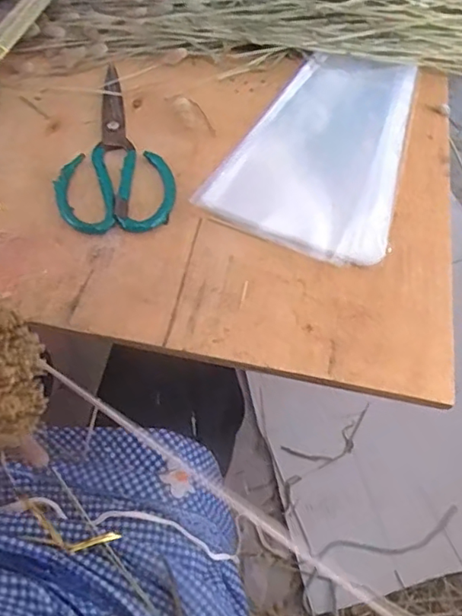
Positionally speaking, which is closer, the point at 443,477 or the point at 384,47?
the point at 384,47

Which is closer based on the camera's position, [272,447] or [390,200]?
[390,200]

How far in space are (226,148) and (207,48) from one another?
0.142 m

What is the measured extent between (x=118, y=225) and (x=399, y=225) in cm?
25.9

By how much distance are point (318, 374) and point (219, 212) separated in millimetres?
176

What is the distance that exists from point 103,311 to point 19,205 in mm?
144

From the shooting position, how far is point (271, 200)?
0.522 m

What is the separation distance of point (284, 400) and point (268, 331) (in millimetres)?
545

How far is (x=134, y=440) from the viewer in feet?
1.585

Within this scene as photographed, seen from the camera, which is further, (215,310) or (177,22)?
(177,22)

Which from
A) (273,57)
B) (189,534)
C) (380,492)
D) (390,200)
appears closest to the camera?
(189,534)

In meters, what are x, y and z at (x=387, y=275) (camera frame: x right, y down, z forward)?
(0.138, -0.029, 0.498)

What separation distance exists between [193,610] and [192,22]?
0.576m

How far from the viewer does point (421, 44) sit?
0.654m

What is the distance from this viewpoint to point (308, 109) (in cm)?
57.2

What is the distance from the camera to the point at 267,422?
38.18 inches

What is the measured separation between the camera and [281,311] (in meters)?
0.468

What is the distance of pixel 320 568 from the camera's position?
2.857ft

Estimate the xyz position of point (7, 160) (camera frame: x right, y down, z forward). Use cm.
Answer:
(-21.4, -14.2, 54.2)

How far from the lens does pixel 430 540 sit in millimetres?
904

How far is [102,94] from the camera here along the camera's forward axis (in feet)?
1.905

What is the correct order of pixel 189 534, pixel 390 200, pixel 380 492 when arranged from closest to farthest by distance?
pixel 189 534 → pixel 390 200 → pixel 380 492

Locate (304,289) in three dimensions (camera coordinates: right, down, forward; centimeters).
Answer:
(6.3, -1.6, 48.4)
